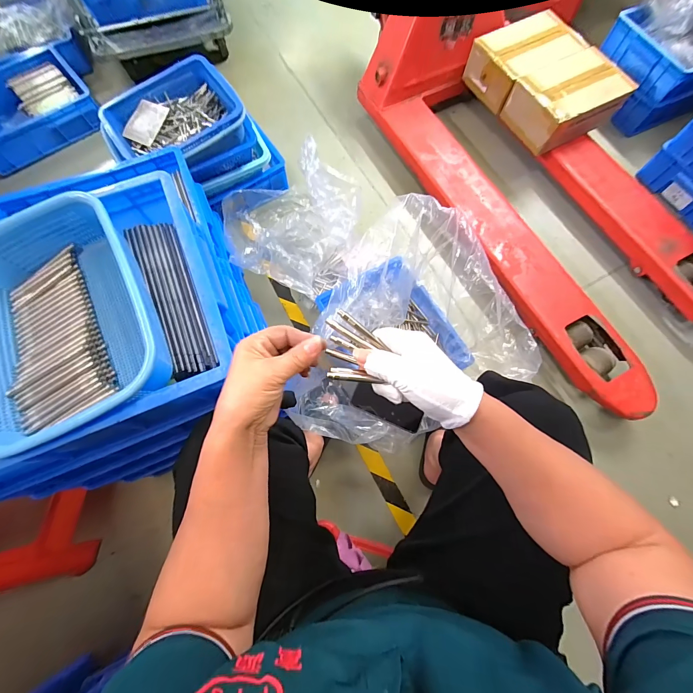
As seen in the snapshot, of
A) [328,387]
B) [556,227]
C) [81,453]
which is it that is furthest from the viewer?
[556,227]

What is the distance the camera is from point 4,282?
1.367 feet

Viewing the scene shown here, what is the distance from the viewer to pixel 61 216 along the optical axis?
40.8cm

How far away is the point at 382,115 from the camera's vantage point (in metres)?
1.017

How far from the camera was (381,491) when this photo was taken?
769 mm

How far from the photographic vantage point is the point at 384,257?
630 millimetres

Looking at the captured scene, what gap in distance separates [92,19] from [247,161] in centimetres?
74.8

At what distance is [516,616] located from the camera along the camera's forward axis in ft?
1.181

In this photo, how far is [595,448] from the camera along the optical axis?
87.4cm

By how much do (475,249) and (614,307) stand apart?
631 mm

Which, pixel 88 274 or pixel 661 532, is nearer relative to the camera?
pixel 661 532

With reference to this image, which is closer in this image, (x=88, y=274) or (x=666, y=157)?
(x=88, y=274)

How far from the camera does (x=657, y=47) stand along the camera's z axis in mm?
916

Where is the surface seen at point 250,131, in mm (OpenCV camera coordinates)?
(-255, -572, 843)

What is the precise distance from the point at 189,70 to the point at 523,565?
4.085 feet

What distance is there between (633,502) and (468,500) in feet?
0.525

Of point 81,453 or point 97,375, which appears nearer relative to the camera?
point 97,375

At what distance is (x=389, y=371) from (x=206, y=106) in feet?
3.100

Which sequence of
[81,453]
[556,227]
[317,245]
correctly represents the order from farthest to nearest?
[556,227] → [317,245] → [81,453]

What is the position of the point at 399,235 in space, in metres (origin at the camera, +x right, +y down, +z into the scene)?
(0.110, -0.232, 0.659)

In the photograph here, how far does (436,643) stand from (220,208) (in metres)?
1.004

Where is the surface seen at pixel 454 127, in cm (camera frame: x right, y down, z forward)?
(39.6, -80.3, 116.0)

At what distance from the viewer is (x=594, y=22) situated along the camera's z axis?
42.80 inches
